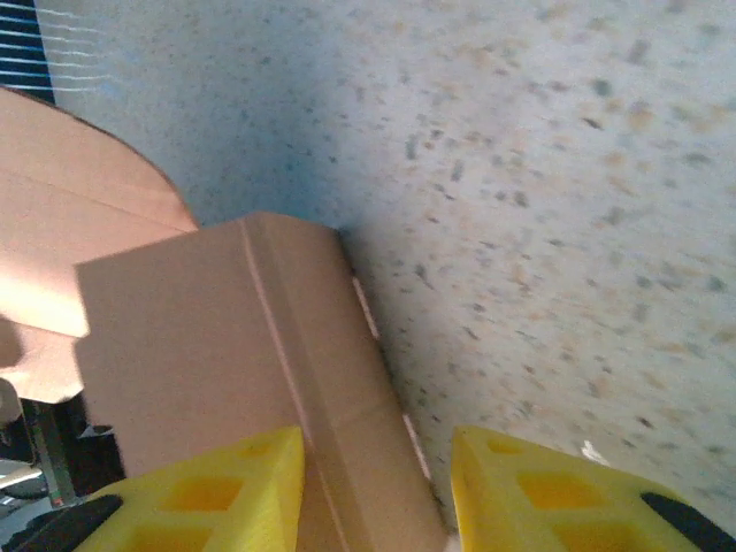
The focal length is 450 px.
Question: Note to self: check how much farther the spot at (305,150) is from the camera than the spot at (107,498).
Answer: My estimate is 3.5 in.

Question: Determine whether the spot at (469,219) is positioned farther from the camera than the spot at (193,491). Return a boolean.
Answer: true

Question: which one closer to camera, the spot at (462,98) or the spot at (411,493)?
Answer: The spot at (462,98).

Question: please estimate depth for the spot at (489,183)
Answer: Somewhere near 3.9 in.

